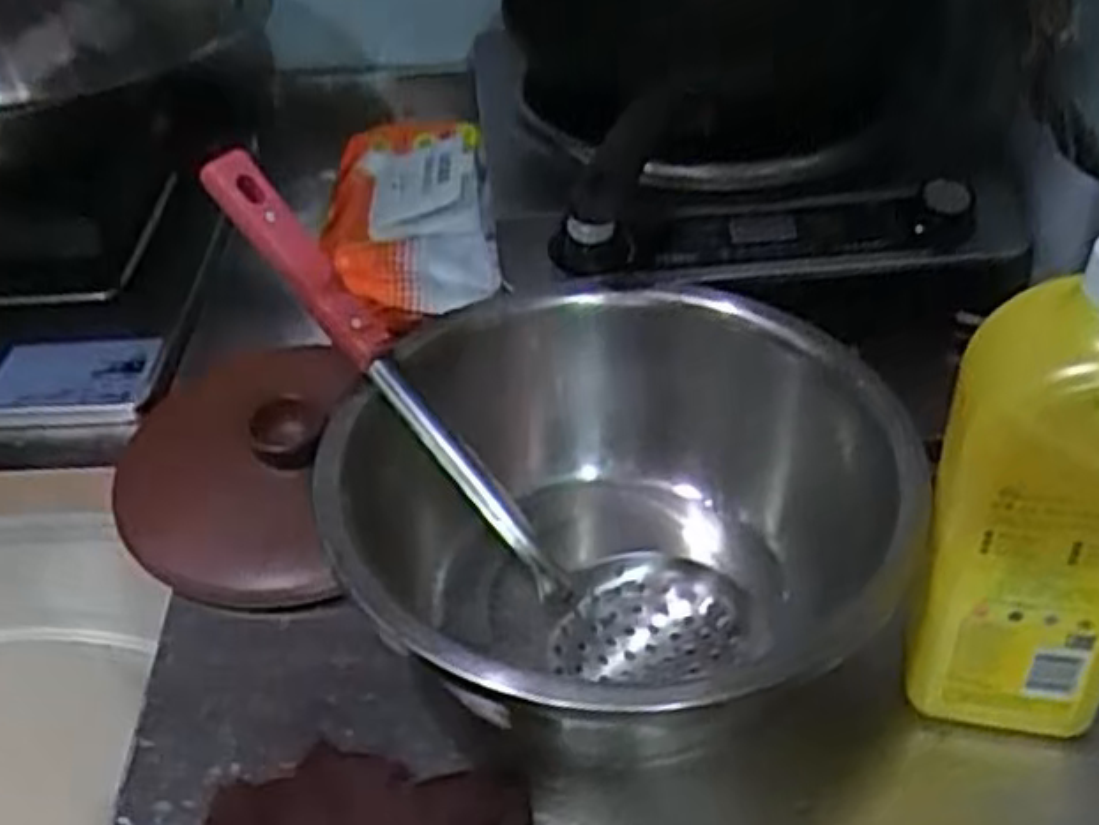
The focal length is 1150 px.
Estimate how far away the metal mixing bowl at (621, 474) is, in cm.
55.8
